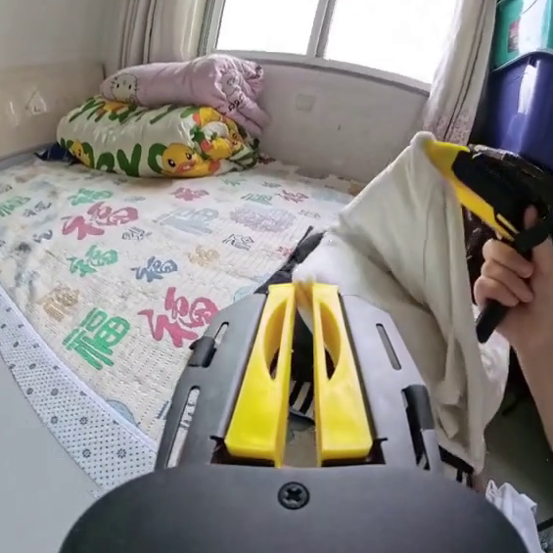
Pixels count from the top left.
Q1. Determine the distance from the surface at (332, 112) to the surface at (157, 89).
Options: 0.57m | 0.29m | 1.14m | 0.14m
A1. 1.14m

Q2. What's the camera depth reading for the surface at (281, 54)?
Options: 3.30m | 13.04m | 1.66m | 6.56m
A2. 1.66m

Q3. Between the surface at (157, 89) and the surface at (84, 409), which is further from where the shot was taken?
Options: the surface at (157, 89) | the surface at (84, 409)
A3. the surface at (157, 89)

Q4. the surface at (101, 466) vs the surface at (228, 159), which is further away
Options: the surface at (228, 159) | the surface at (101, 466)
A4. the surface at (228, 159)

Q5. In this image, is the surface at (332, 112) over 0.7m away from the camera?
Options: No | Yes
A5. Yes

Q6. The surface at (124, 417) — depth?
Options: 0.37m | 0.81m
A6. 0.37m

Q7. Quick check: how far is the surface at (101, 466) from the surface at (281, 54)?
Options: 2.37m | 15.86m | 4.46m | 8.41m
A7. 2.37m

